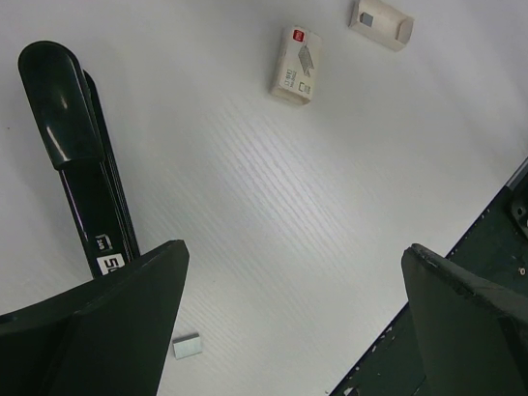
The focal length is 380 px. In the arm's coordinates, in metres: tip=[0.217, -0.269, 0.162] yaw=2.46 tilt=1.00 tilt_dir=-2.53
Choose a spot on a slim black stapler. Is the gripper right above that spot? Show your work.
Slim black stapler: at (78, 171)
Spot straight below the gripper: (219, 245)
Gap right in the image ≈ -0.088 m
Gap up in the image ≈ 0.042 m
Image right, in the arm's axes = (cos(yaw), sin(yaw)) = (cos(2.46), sin(2.46)) = (-0.777, 0.630)
Image up, in the arm's axes = (-sin(yaw), cos(yaw)) = (-0.630, -0.777)
Move = gap right × image right + gap up × image up = -0.088 × (-0.777, 0.630) + 0.042 × (-0.630, -0.777) = (0.042, -0.088) m
Target = tip + move = (0.217, -0.269) + (0.042, -0.088) = (0.259, -0.357) m
Length of the move = √(0.042² + (-0.088)²) = 0.098 m
Lined up (within 0.02 m)? 0.098 ≥ 0.02, so no
